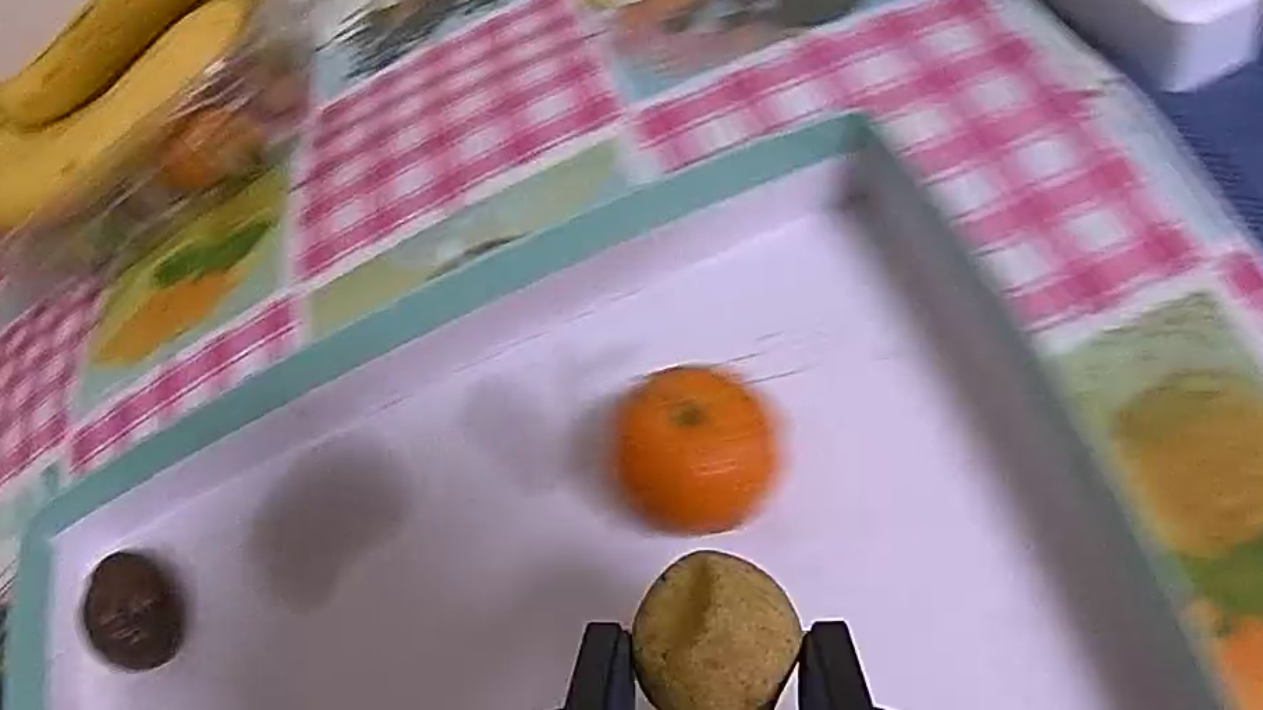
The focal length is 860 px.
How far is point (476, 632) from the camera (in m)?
0.182
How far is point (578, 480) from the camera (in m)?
0.194
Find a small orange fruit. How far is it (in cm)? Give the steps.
Location: (698, 455)
Opposite edges: (614, 449), (776, 449)
Span in pixels = 776 - 614 = 162 px
Physical span ≈ 3.1 cm
Distance = focal length * physical span / span in pixels = 860 * 3.1 / 162 = 16.5 cm
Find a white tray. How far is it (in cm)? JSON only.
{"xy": [397, 538], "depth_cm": 19.9}
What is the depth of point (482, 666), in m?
0.178
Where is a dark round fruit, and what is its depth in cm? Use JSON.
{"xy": [134, 606], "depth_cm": 18.2}
